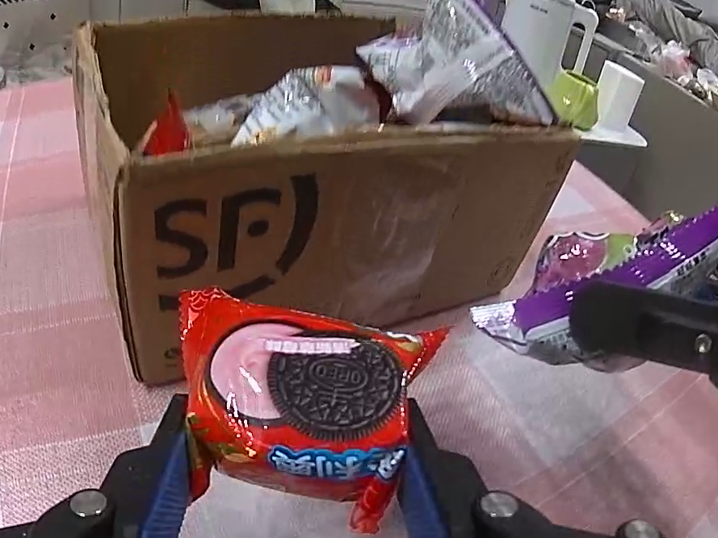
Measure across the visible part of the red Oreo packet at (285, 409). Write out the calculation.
Physical span ≈ 5.3 cm
Edges: (189, 393), (407, 430)
Apparent span = √((407 - 189)² + (430 - 393)²) = 221 px
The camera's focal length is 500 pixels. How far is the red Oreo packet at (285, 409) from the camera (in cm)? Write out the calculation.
Depth = focal length × physical span / apparent span = 500 × 5.3 / 221 = 12.0 cm
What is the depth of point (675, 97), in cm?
104.8
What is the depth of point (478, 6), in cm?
22.4
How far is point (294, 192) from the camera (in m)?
0.179
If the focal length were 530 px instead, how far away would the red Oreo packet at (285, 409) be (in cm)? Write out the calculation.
Depth = focal length × physical span / apparent span = 530 × 5.3 / 221 = 12.7 cm
